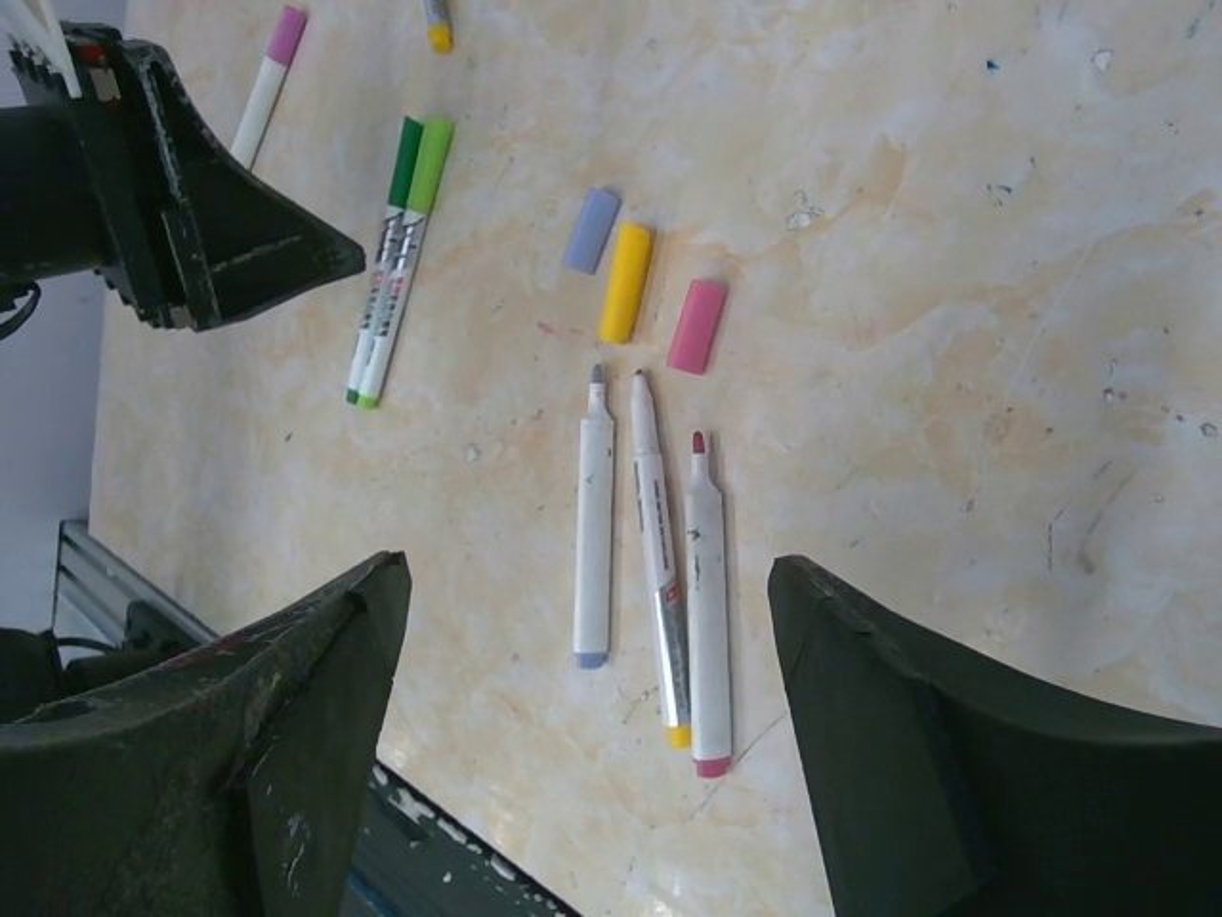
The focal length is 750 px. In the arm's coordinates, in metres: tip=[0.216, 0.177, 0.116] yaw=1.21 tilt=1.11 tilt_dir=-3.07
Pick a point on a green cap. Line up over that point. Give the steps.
Green cap: pixel (440, 132)
Spot straight below the gripper: (817, 552)
Gap right in the image ≈ -0.168 m
Gap up in the image ≈ 0.185 m
Image right, in the arm's axes = (cos(yaw), sin(yaw)) = (cos(1.21), sin(1.21)) = (0.353, 0.936)
Image up, in the arm's axes = (-sin(yaw), cos(yaw)) = (-0.936, 0.353)
Move = gap right × image right + gap up × image up = -0.168 × (0.353, 0.936) + 0.185 × (-0.936, 0.353) = (-0.232, -0.092) m
Target = tip + move = (0.216, 0.177) + (-0.232, -0.092) = (-0.016, 0.085) m
Distance to move = √((-0.232)² + (-0.092)²) = 0.250 m
Lined up before the move (within 0.02 m)? 0.250 ≥ 0.02, so no
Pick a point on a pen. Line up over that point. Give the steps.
Pen: pixel (652, 478)
Spot straight below the gripper: (817, 552)
Gap right in the image ≈ -0.056 m
Gap up in the image ≈ 0.024 m
Image right, in the arm's axes = (cos(yaw), sin(yaw)) = (cos(1.21), sin(1.21)) = (0.353, 0.936)
Image up, in the arm's axes = (-sin(yaw), cos(yaw)) = (-0.936, 0.353)
Move = gap right × image right + gap up × image up = -0.056 × (0.353, 0.936) + 0.024 × (-0.936, 0.353) = (-0.042, -0.044) m
Target = tip + move = (0.216, 0.177) + (-0.042, -0.044) = (0.174, 0.133) m
Distance to move = √((-0.042)² + (-0.044)²) = 0.061 m
Lined up before the move (within 0.02 m)? 0.061 ≥ 0.02, so no
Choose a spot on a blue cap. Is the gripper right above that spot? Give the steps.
Blue cap: pixel (600, 209)
Spot straight below the gripper: (817, 552)
Gap right in the image ≈ -0.076 m
Gap up in the image ≈ 0.124 m
Image right, in the arm's axes = (cos(yaw), sin(yaw)) = (cos(1.21), sin(1.21)) = (0.353, 0.936)
Image up, in the arm's axes = (-sin(yaw), cos(yaw)) = (-0.936, 0.353)
Move = gap right × image right + gap up × image up = -0.076 × (0.353, 0.936) + 0.124 × (-0.936, 0.353) = (-0.143, -0.027) m
Target = tip + move = (0.216, 0.177) + (-0.143, -0.027) = (0.073, 0.150) m
Distance to move = √((-0.143)² + (-0.027)²) = 0.146 m
Lined up (within 0.02 m)? 0.146 ≥ 0.02, so no
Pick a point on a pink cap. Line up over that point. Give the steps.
Pink cap: pixel (707, 295)
Spot straight below the gripper: (817, 552)
Gap right in the image ≈ -0.032 m
Gap up in the image ≈ 0.084 m
Image right, in the arm's axes = (cos(yaw), sin(yaw)) = (cos(1.21), sin(1.21)) = (0.353, 0.936)
Image up, in the arm's axes = (-sin(yaw), cos(yaw)) = (-0.936, 0.353)
Move = gap right × image right + gap up × image up = -0.032 × (0.353, 0.936) + 0.084 × (-0.936, 0.353) = (-0.090, 0.000) m
Target = tip + move = (0.216, 0.177) + (-0.090, 0.000) = (0.126, 0.177) m
Distance to move = √((-0.090)² + 0.000²) = 0.090 m
Lined up before the move (within 0.02 m)? 0.090 ≥ 0.02, so no
